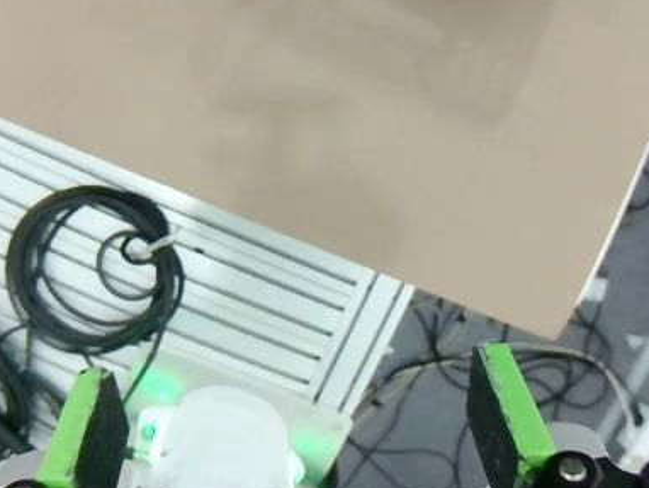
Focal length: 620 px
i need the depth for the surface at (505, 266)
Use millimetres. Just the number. 488
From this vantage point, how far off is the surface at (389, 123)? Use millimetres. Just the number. 451
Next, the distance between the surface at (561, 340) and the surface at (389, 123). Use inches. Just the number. 49.4
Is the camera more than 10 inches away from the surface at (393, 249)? Yes.
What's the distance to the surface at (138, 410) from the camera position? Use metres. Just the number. 0.626
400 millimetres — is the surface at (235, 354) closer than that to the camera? No.
